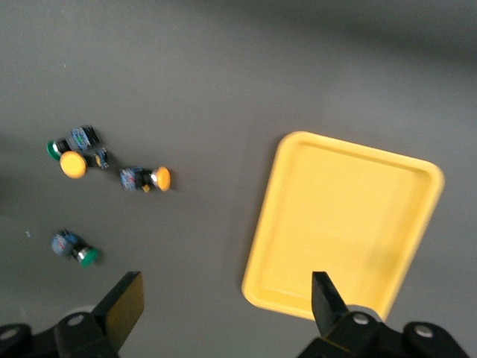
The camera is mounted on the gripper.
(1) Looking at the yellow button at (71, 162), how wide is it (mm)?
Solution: 43 mm
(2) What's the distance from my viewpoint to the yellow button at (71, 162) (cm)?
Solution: 45 cm
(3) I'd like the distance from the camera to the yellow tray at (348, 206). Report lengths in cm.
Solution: 50 cm
